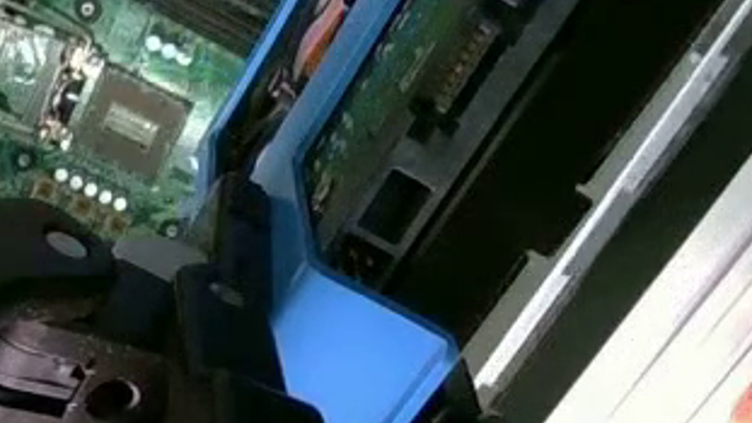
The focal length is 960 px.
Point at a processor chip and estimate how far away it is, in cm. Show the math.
Location: (134, 122)
Edges: (90, 103), (172, 144)
Apparent size = √((172 − 90)² + (144 − 103)²) = 92 px
Real size ≈ 4.0 cm
Distance from the camera = focal length × real size ÷ apparent size = 960 × 4.0 ÷ 92 = 41.7 cm
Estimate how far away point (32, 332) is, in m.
0.101
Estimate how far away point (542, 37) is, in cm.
11.7
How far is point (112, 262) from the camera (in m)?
0.115
